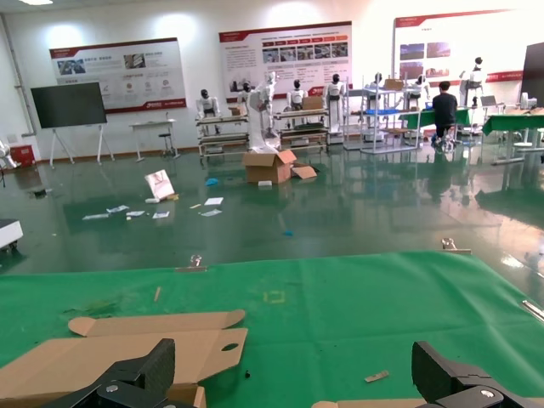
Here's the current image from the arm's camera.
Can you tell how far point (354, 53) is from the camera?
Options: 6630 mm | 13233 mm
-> 6630 mm
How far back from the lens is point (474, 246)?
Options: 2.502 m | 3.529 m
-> 2.502 m
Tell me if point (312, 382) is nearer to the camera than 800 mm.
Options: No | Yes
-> Yes
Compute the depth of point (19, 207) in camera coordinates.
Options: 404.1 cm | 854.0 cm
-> 404.1 cm
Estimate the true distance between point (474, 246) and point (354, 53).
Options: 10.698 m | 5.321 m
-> 5.321 m
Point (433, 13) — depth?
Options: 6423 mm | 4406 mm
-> 6423 mm
